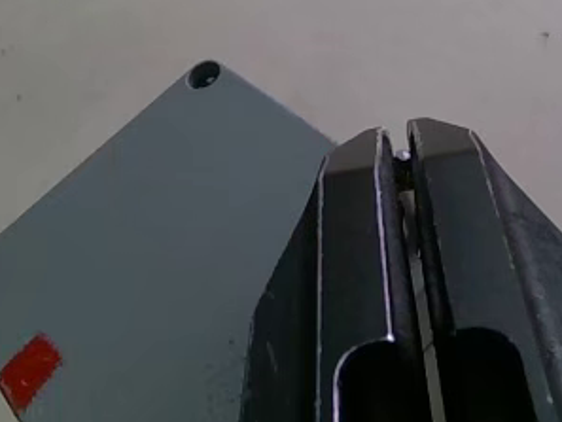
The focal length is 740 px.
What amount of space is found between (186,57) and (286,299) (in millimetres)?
158

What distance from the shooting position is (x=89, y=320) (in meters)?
0.123

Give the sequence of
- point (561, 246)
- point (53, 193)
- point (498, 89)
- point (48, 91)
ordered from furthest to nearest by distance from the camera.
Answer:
point (48, 91)
point (498, 89)
point (53, 193)
point (561, 246)

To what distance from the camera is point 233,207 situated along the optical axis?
123 mm

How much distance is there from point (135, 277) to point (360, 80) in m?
0.100

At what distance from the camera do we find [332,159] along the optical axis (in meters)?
0.113

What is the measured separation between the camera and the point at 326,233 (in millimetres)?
86

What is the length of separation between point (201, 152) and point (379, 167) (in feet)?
0.146

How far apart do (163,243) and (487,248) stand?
67 mm

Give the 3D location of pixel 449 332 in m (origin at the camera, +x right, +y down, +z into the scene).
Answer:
(0.015, 0.010, 0.065)

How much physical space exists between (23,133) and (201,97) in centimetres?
10.5

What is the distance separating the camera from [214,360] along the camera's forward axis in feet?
0.371

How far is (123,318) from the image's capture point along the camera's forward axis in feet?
0.394

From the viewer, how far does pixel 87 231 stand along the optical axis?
0.132 meters

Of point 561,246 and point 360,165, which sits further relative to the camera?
point 360,165

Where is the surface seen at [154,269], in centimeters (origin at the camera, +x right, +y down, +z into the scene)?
(-2.0, 0.9, 12.3)

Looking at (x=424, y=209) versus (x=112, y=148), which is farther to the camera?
(x=112, y=148)

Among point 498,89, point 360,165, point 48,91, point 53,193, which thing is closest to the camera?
point 360,165

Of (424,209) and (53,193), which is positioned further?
(53,193)

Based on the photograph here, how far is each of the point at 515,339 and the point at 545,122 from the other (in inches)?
5.02

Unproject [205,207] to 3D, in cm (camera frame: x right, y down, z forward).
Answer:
(-1.2, -0.1, 12.5)

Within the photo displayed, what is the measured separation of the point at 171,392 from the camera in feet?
0.367

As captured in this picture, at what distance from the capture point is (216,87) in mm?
147
